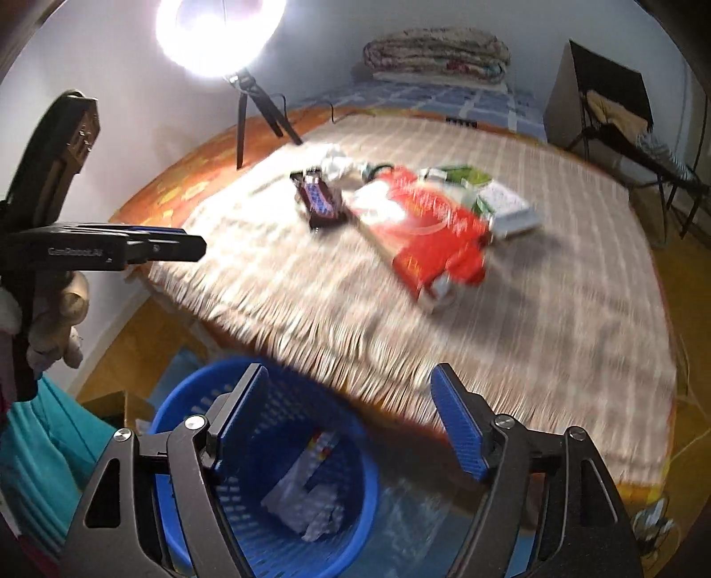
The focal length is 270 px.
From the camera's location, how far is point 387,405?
0.17 m

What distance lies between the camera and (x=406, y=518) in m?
0.32

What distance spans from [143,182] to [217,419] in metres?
0.89

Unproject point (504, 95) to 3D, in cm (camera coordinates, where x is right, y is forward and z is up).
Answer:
(70.5, 84.8, 91.1)

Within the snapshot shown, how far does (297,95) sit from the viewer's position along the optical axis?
956mm

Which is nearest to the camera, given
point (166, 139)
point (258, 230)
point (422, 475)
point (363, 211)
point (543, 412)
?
point (543, 412)

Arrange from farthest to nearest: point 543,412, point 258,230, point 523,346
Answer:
point 258,230 → point 523,346 → point 543,412

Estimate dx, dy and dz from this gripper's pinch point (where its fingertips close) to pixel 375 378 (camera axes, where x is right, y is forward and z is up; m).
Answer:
(0.017, 0.056, -0.022)

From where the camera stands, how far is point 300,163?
1.321 ft

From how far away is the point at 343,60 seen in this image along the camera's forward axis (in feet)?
3.46

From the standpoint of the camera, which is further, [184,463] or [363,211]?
[363,211]

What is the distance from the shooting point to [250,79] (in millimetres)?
369

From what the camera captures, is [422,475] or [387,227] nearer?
[387,227]

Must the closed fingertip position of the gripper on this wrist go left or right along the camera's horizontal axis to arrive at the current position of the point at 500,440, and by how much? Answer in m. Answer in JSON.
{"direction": "right", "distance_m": 0.044}

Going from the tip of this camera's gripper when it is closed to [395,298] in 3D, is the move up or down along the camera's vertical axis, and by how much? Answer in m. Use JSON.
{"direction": "up", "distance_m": 0.034}

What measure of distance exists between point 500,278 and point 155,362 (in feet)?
2.54

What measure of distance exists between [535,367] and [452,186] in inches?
7.58

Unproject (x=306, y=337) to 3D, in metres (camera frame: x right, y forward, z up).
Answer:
(-0.034, 0.211, -0.033)

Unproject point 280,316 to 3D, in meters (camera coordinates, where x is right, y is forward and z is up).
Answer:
(-0.058, 0.225, -0.018)

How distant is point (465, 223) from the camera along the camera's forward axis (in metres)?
0.20

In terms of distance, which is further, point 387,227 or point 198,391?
point 198,391

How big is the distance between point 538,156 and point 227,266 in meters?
0.53

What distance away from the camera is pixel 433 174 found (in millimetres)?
276

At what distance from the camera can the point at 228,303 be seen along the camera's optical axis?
0.792ft

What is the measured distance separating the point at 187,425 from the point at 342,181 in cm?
33.8

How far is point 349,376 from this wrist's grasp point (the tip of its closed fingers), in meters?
0.06

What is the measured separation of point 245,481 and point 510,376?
1.379 feet
